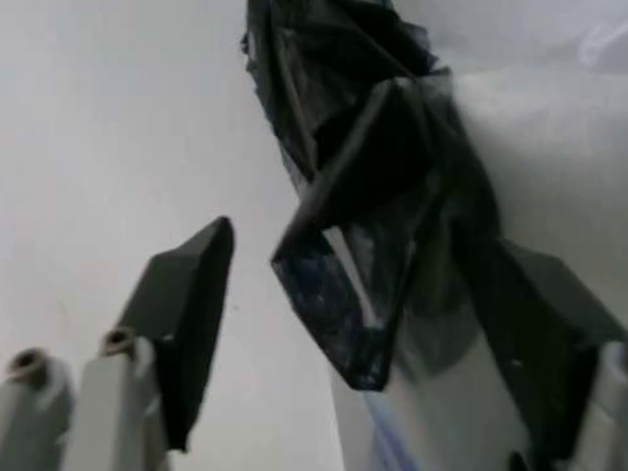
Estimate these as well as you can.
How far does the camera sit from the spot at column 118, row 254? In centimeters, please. around 27.3 centimetres
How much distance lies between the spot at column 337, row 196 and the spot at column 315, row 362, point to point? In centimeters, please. around 13.5 centimetres
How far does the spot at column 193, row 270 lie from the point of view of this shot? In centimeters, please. around 9.3 centimetres
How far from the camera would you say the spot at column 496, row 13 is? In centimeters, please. around 13.6 centimetres
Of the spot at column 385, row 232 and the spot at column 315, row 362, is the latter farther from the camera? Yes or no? yes
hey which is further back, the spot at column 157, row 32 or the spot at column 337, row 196 the spot at column 157, row 32
